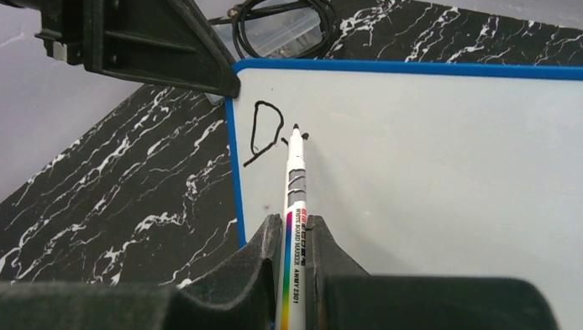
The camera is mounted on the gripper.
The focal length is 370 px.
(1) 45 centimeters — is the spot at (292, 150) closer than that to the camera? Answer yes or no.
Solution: yes
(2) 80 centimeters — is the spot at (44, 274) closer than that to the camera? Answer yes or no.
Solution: yes
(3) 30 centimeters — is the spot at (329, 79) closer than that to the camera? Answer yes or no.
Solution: yes
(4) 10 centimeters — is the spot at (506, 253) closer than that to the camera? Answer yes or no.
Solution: no
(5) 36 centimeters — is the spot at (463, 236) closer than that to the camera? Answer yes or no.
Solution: yes
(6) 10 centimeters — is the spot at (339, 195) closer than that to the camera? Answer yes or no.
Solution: no
